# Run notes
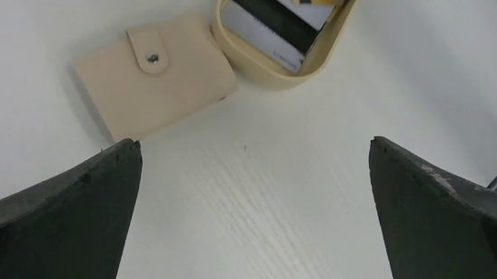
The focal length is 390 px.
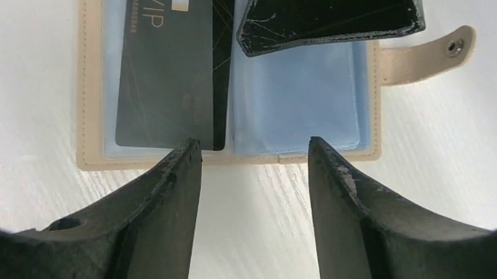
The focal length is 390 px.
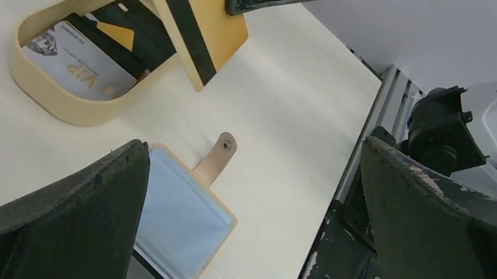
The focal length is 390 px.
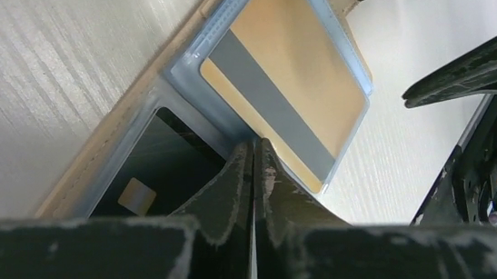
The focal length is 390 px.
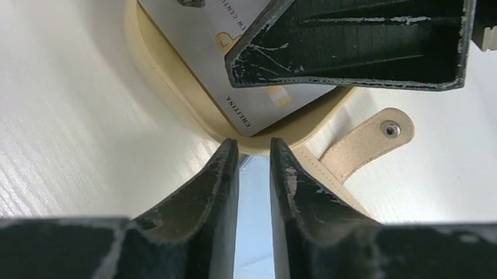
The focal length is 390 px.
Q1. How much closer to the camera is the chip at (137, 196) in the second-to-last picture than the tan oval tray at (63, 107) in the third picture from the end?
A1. 7.3 inches

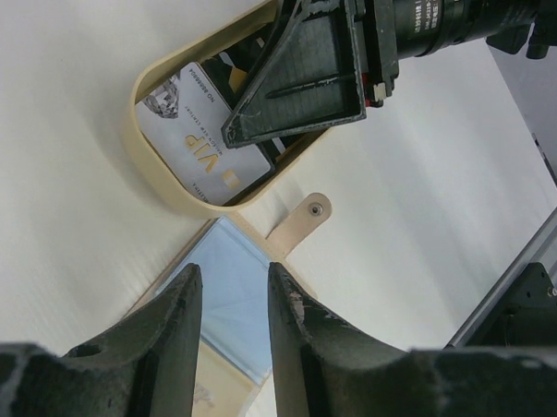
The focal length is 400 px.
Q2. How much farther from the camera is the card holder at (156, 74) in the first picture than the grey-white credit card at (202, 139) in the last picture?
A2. 1.6 inches

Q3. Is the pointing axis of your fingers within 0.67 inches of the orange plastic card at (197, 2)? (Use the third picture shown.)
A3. nope

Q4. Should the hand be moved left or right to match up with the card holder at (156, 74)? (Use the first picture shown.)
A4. left

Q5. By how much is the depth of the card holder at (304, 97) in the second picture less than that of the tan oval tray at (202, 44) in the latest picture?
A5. 2.2 inches

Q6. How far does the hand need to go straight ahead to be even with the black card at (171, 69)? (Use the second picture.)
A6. approx. 2.2 inches

